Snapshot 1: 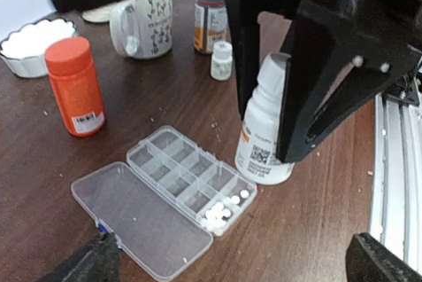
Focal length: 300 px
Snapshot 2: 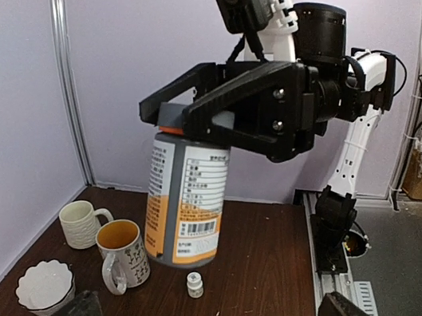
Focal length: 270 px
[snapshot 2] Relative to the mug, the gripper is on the right.
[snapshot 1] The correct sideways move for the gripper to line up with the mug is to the left.
